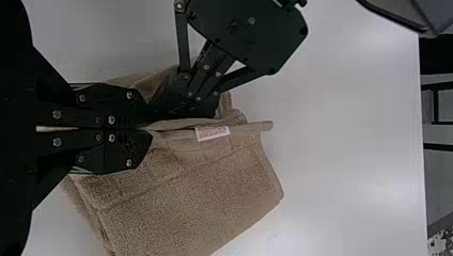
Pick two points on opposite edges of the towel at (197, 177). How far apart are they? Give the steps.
Physical size ≈ 19.1 cm
Opposite edges: (100, 239), (260, 138)
Size in pixels = sqrt((260 - 100)^2 + (239 - 138)^2) = 189 px
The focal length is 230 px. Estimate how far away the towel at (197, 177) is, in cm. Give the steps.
Depth = focal length * physical size / size in pixels = 230 * 19.1 / 189 = 23.2 cm
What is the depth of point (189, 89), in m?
0.193
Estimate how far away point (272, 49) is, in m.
0.167
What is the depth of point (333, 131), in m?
0.391
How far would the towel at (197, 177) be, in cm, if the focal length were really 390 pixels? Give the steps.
Depth = focal length * physical size / size in pixels = 390 * 19.1 / 189 = 39.4 cm
